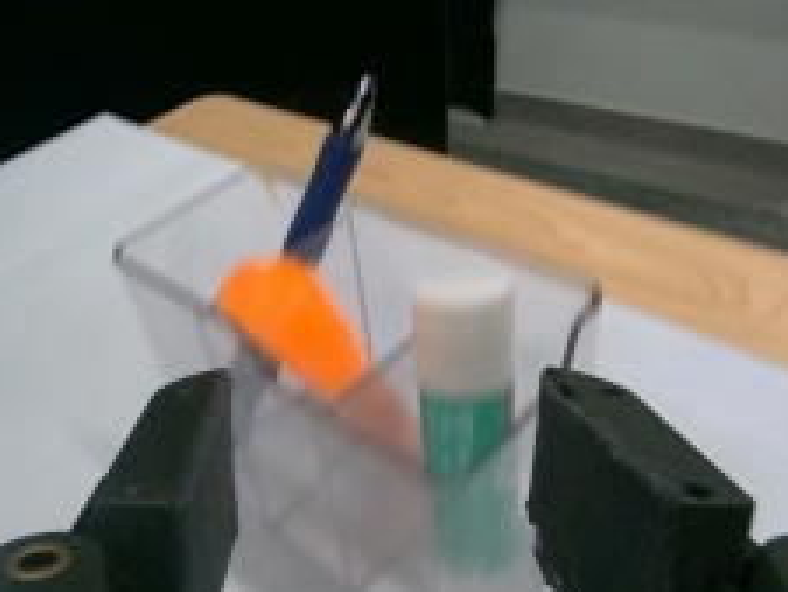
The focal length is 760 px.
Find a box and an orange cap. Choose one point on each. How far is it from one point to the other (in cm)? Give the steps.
Box: at (337, 488), depth: about 20.0 cm
Orange cap: at (274, 299), depth: about 18.9 cm
Offset across the image: about 5.1 cm
Depth offset = 20.0 - 18.9 = 1.1 cm
Total distance = sqrt(offset across the image^2 + depth offset^2) = sqrt(5.1^2 + 1.1^2) = 5.2 cm
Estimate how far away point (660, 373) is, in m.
0.290
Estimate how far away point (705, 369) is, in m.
0.288
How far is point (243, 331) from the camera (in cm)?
18.9
